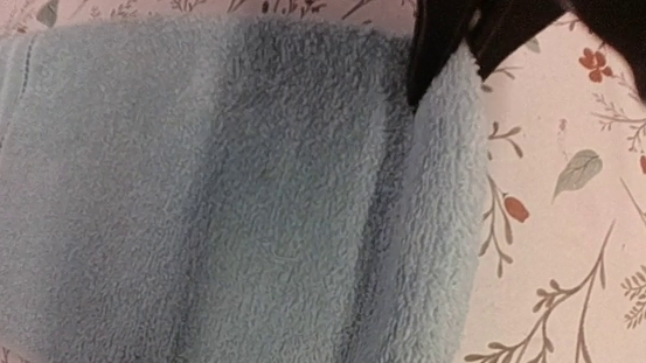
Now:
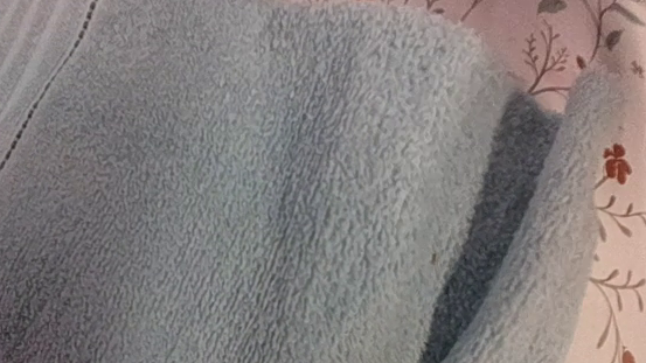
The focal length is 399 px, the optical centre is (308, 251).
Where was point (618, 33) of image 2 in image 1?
out of view
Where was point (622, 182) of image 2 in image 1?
hidden
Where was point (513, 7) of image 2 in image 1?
out of view
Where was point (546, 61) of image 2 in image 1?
out of view
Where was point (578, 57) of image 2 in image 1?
out of view
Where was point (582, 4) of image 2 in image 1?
out of view
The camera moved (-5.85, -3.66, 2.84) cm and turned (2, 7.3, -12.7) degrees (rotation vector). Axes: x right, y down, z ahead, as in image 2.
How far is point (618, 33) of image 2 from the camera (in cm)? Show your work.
In image 1: out of view, so can't triangulate
Depth by eye ≈ 14.1 cm
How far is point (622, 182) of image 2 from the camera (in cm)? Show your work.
In image 1: hidden, so can't triangulate
Depth by eye ≈ 12.2 cm
